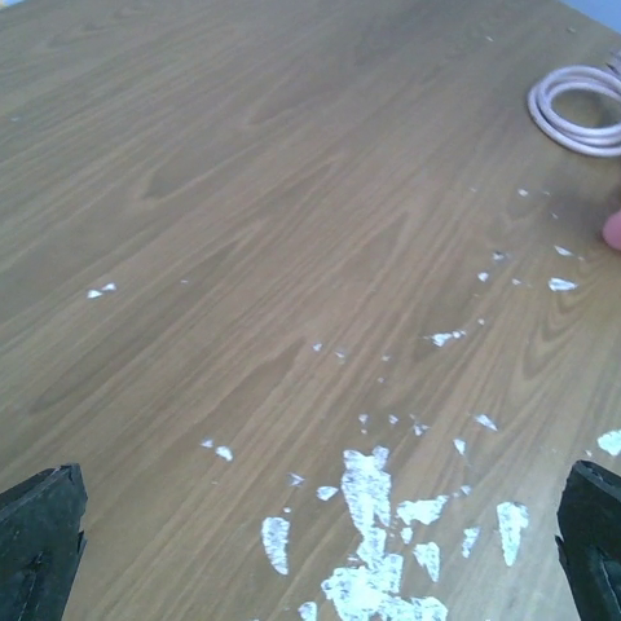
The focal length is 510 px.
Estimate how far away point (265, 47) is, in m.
0.46
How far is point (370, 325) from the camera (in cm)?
32.7
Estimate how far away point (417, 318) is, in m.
0.34
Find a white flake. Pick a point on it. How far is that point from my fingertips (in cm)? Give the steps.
Where the fingertips would meet: pixel (320, 498), depth ≈ 9.5 cm
White flake: pixel (512, 514), depth ≈ 28.1 cm
Ahead = object depth − fingertip depth = 28.1 − 9.5 = 18.6 cm
Right of the fingertips ≈ 10.9 cm
Down from the fingertips ≈ 7.7 cm
Distance = √(ahead² + right² + down²) = √(18.6² + 10.9² + 7.7²) = 22.9 cm
